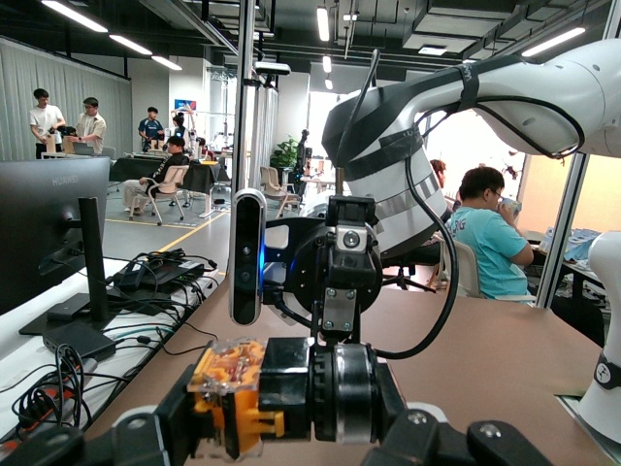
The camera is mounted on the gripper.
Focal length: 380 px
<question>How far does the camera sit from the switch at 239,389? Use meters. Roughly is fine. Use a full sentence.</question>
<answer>The distance between the lens and the switch at 239,389 is 0.12 m.</answer>
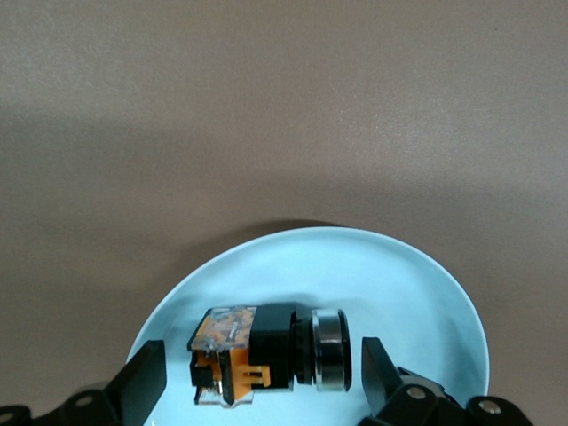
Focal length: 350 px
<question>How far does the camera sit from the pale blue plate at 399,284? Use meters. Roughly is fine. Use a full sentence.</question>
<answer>The distance between the lens and the pale blue plate at 399,284 is 0.18 m.</answer>
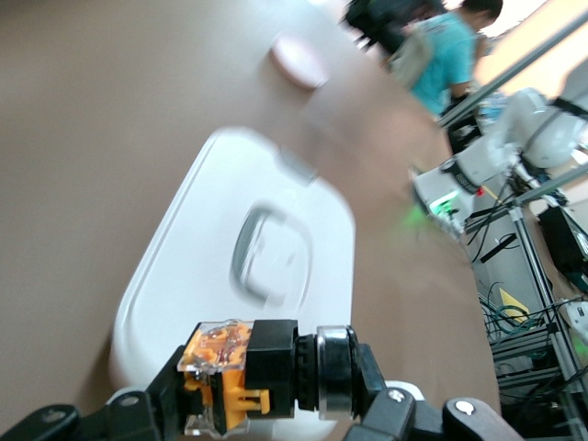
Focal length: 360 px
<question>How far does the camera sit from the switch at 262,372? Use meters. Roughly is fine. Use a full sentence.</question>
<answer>The distance between the lens and the switch at 262,372 is 0.12 m.</answer>
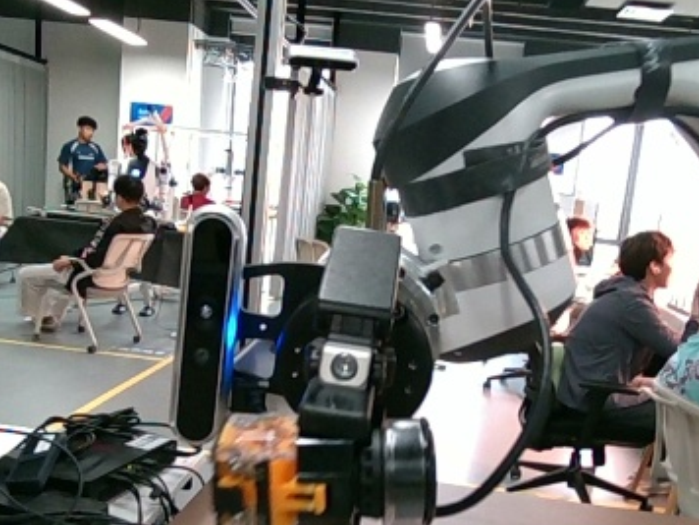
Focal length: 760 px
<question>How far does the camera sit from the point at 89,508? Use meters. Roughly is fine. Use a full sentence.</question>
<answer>The distance between the lens and the point at 89,508 is 1.16 m.</answer>
